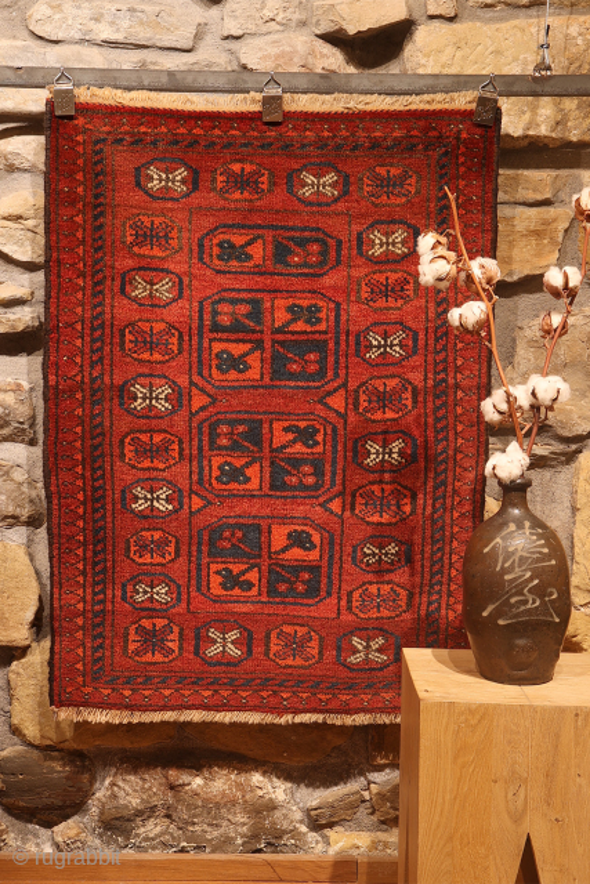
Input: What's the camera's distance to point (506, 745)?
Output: 1.64 m
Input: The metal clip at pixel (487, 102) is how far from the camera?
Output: 1.87 m
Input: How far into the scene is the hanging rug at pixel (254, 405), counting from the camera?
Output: 1.93 m
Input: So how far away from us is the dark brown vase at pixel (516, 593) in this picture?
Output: 1.67 m
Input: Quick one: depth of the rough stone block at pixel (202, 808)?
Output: 2.03 m
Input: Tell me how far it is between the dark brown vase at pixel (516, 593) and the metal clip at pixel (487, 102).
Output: 0.82 m
